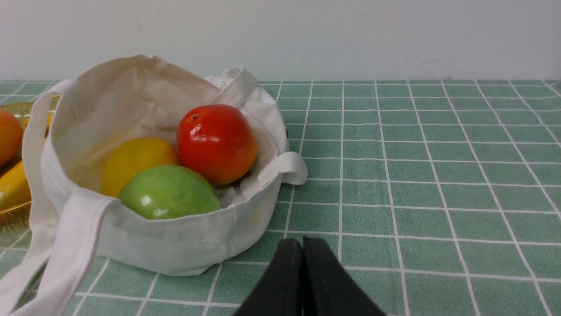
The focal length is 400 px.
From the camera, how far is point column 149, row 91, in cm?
41.2cm.

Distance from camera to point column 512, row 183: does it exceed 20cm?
Yes.

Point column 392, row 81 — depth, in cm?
61.9cm.

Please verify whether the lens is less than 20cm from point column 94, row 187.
No.

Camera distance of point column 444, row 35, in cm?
57.7cm.

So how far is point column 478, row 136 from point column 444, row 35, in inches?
7.2in.

